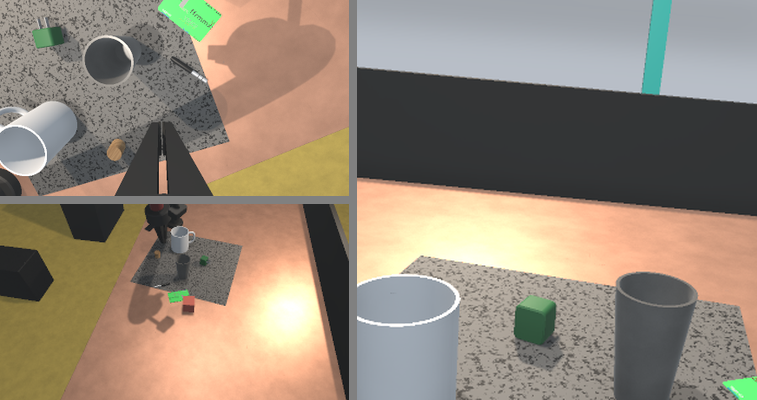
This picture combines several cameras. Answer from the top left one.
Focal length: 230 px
Horizontally, the cup located at (111,59) is offset from the gripper to the left.
For alignment with the cylinder, the direction of travel is left.
Straight-line range from the fingertips to the charger located at (47,36): 27 cm.
Ignoring sideways offset, the cylinder is ahead of the fingertips along the tool axis by 20 cm.
To bring the tool in line with the plug located at (188,68), nudge it right.
To point right at the card, I need to shift 5 cm to the right and 9 cm up.
In the plane at right angles to the fingers, the tool must move to align with the mug located at (25,144) by 23 cm to the left and 13 cm down.
Depth-wise, along the approach, the plug located at (188,68) lies in front of the fingers by 20 cm.
